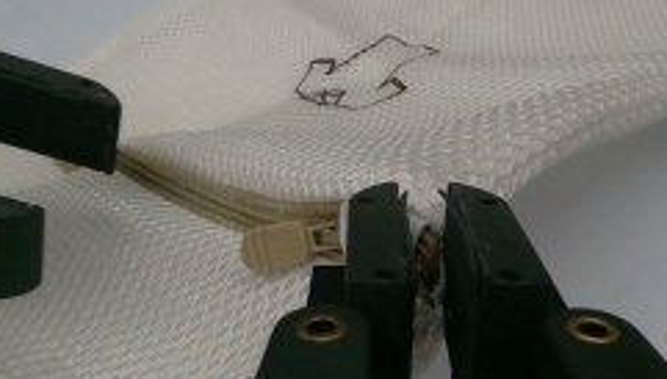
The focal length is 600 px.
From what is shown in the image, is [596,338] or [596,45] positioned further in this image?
[596,45]

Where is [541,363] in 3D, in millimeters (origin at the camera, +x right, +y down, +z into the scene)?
(24, 20, 67)

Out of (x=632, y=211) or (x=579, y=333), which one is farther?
(x=632, y=211)

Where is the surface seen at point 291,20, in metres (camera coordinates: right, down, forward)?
(-0.022, -0.092, 0.335)

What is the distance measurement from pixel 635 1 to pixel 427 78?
0.114 meters

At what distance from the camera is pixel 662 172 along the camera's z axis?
0.680ft

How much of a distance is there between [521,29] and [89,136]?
21.0 centimetres

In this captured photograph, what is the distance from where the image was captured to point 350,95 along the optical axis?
0.276 meters

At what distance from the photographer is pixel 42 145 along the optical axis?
168mm

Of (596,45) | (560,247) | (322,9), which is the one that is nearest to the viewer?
(560,247)

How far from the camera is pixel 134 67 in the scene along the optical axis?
1.063ft

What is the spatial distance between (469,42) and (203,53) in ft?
0.451

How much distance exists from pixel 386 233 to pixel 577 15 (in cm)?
24.8

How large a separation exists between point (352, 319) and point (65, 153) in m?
0.126

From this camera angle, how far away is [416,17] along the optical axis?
31.4 centimetres

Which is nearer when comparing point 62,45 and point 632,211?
point 632,211

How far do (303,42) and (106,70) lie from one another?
10.6 centimetres

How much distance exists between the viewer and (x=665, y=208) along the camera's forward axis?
19.6 cm

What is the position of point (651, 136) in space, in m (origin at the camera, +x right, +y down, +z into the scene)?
(0.120, -0.020, 0.221)

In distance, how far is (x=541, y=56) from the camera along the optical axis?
27.2 centimetres

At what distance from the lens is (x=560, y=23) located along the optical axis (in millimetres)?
287

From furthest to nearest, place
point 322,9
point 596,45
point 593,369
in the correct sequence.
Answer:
point 322,9 → point 596,45 → point 593,369

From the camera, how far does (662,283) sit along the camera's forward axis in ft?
0.581
